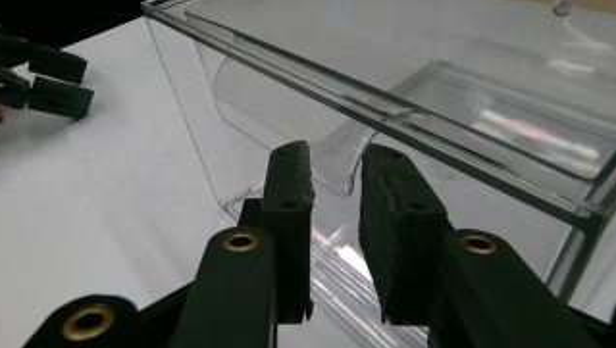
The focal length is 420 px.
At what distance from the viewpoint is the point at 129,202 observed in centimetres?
24.1

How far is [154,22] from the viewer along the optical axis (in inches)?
5.73

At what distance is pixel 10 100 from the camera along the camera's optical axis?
0.273 m

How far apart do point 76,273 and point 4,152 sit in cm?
15.5

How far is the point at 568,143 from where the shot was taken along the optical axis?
23.8 centimetres

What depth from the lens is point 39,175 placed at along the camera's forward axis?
10.76 inches

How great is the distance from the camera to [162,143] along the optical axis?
0.280 m

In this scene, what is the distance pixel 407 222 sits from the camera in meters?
0.075

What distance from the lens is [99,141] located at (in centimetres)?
29.3

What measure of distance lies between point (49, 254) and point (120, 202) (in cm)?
4.4

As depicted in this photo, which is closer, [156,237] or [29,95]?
[156,237]

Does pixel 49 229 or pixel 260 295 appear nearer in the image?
pixel 260 295

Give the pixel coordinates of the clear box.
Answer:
[491,116]

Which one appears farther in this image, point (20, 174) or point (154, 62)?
point (154, 62)

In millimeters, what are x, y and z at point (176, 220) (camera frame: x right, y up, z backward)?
(-72, -25, -227)

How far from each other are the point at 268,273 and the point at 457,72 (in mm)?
274

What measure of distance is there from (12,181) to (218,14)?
0.684ft

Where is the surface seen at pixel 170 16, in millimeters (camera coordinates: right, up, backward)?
(-43, 49, -127)
